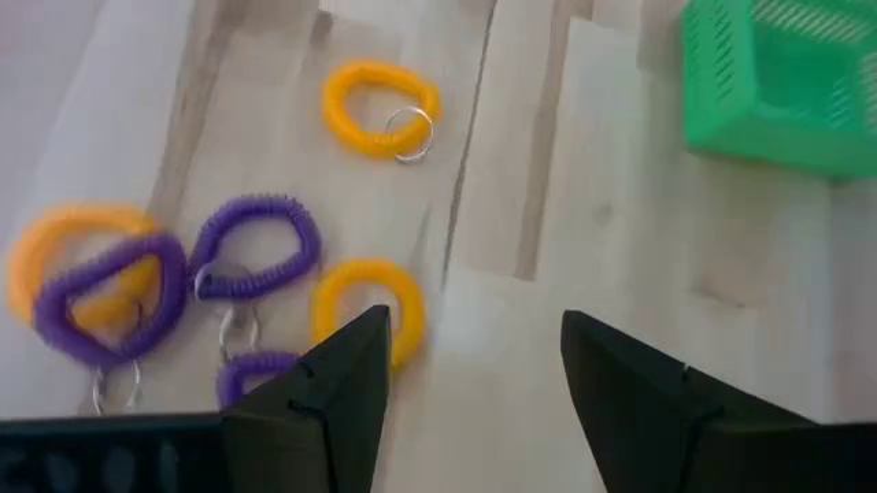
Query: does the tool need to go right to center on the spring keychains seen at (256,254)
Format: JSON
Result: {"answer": false}
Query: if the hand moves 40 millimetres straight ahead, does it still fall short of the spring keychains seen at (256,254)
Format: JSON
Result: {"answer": true}
